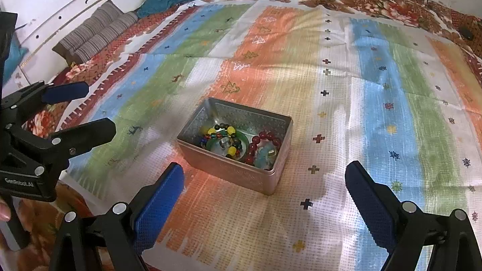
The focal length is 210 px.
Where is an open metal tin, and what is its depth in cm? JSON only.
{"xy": [283, 145], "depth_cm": 25.5}
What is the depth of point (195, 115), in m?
0.295
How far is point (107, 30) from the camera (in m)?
0.626
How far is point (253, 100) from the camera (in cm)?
39.5
